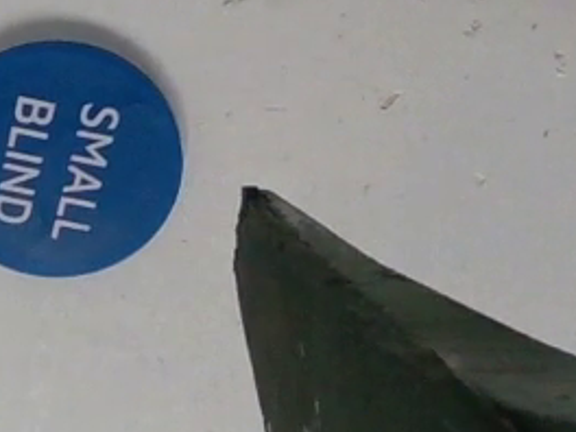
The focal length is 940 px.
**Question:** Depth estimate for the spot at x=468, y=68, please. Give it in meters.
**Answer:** 0.19 meters

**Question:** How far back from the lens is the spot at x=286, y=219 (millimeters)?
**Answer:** 133 millimeters

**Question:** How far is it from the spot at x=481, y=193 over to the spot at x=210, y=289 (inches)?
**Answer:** 2 inches

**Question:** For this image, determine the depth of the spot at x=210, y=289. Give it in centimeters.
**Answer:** 20 centimeters

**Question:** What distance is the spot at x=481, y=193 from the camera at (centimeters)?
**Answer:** 20 centimeters

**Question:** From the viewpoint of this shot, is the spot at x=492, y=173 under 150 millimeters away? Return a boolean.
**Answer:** false

